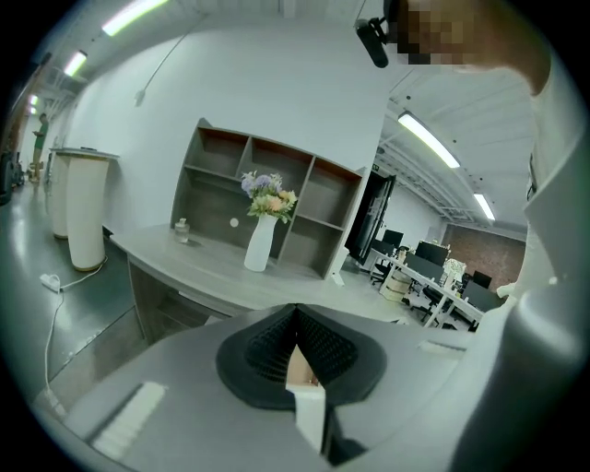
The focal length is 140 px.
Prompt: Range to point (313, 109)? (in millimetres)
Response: 623

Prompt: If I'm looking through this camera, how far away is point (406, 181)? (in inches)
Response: 115.0

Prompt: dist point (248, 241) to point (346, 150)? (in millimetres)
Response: 749

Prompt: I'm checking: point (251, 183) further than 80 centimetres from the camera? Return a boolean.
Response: False

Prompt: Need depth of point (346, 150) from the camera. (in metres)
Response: 0.680

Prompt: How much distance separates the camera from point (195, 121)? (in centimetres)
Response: 59.8

